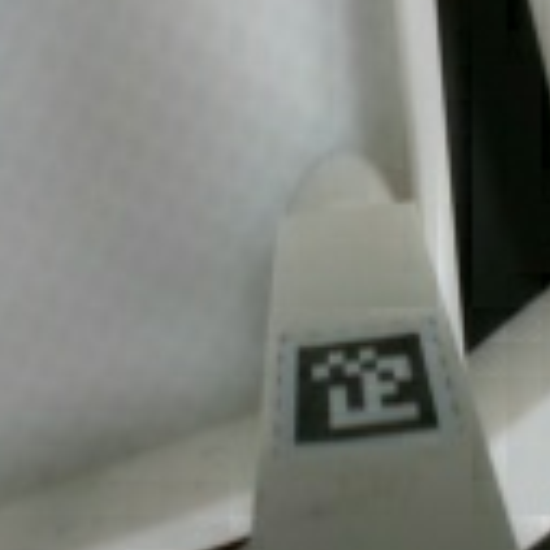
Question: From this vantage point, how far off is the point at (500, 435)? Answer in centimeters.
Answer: 16.0 cm.

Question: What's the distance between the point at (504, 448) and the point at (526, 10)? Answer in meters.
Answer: 0.061 m.

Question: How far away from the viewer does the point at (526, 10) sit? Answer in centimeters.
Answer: 16.7 cm.

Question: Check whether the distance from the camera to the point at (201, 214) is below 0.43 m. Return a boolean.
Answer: True

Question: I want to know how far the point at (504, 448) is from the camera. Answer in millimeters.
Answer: 160 mm.

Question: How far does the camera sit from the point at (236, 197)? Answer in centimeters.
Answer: 18.2 cm.

